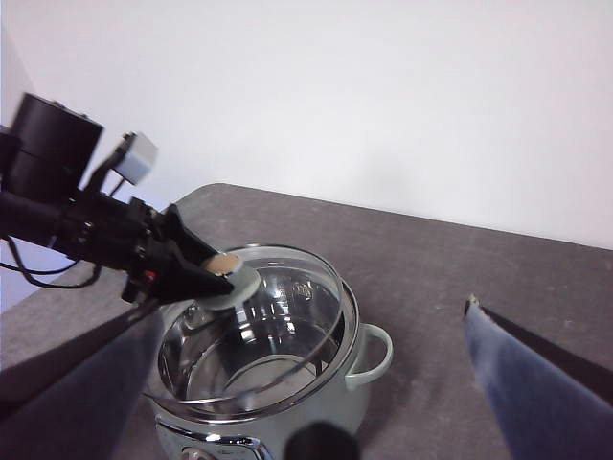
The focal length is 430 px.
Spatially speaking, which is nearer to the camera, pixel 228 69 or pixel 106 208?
pixel 106 208

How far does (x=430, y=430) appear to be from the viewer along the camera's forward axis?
481mm

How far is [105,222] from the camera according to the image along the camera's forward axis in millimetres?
369

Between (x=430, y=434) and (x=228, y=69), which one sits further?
(x=228, y=69)

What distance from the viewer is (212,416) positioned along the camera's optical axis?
374 mm

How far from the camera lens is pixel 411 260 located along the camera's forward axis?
739 mm

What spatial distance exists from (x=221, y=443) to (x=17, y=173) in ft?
0.899

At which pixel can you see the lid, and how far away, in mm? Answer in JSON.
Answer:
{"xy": [288, 317], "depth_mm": 553}

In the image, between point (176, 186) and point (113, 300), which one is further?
point (176, 186)

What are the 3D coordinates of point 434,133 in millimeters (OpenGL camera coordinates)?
(209, 165, -751)

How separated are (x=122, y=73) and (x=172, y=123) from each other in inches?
6.64

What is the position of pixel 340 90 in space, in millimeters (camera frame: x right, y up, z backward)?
(49, 255, -799)

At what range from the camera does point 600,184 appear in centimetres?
65.9

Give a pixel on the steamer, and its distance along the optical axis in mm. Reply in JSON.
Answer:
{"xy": [359, 384], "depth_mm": 418}

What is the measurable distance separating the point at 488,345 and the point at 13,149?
0.356 m

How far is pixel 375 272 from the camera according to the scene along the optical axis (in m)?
0.723

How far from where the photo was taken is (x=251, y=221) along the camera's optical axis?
0.917m

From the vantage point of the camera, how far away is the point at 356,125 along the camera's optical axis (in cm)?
82.0

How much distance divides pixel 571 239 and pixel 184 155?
875 millimetres
